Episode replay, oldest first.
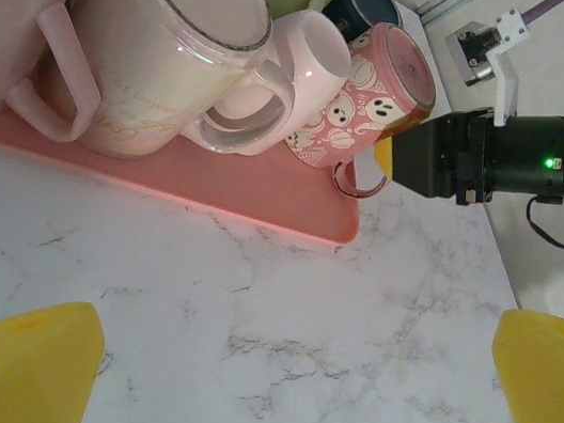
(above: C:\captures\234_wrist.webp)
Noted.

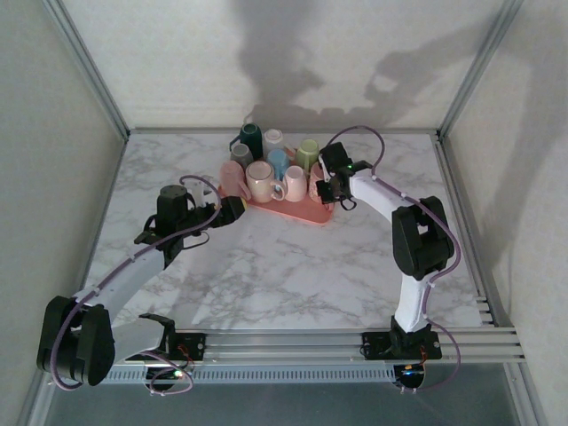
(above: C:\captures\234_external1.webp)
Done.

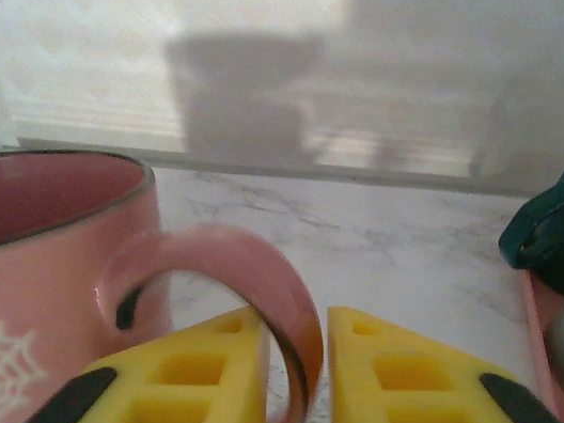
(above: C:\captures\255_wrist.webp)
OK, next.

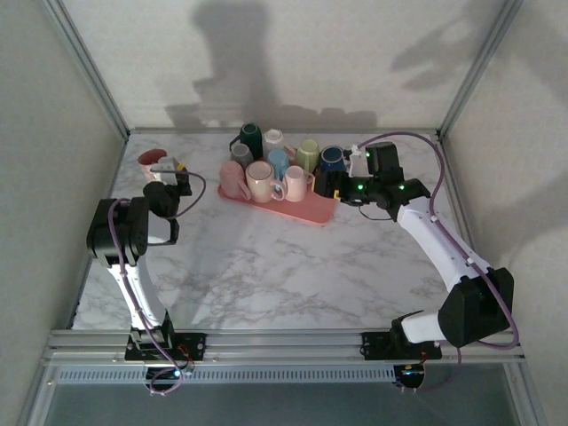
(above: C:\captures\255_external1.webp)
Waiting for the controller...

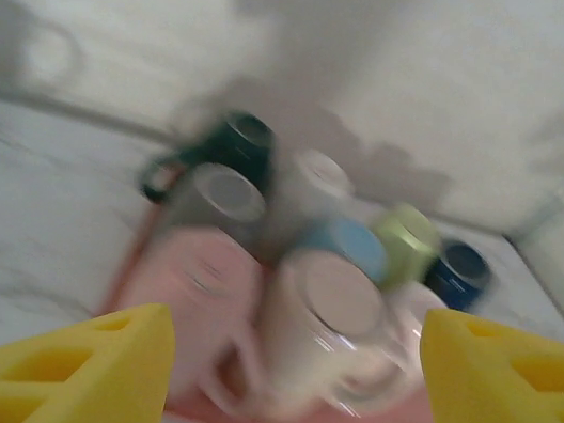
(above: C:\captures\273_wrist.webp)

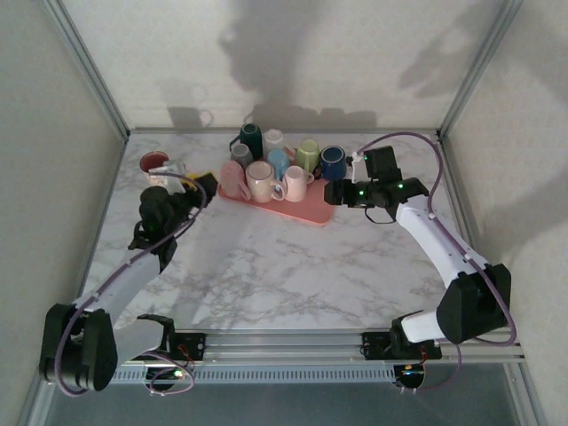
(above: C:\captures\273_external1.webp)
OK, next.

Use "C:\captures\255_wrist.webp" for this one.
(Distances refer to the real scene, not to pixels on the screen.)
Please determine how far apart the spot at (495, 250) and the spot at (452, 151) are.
114 mm
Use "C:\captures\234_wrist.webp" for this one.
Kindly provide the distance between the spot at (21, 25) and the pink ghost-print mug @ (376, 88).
229 mm
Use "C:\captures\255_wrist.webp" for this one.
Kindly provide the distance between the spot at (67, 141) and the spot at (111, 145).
40 mm
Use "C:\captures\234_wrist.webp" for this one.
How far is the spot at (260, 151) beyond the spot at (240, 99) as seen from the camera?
64 mm
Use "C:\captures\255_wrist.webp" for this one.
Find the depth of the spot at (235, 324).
82 mm
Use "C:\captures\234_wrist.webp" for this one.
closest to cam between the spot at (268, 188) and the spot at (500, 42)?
The spot at (500, 42)
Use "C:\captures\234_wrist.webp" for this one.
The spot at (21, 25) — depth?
165 mm
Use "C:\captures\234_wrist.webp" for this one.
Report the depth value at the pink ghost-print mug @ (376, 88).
312 mm
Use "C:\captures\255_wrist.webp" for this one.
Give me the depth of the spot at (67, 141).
380 mm
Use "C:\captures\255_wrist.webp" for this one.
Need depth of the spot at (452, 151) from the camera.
371 mm
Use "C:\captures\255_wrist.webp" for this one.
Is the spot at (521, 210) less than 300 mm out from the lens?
Yes
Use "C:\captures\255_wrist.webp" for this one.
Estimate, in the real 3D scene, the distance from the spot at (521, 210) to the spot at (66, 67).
351 mm
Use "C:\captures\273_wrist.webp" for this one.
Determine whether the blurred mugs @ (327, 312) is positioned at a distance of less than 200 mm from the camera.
No
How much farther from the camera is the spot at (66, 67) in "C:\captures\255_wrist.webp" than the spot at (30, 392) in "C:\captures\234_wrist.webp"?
265 mm
